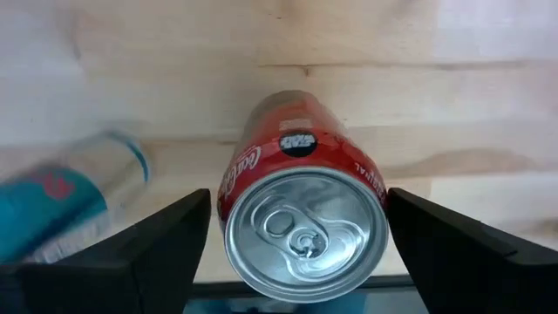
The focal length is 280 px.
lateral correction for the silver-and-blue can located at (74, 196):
left
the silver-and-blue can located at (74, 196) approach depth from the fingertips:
0.025 metres
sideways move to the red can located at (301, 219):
left by 0.003 metres
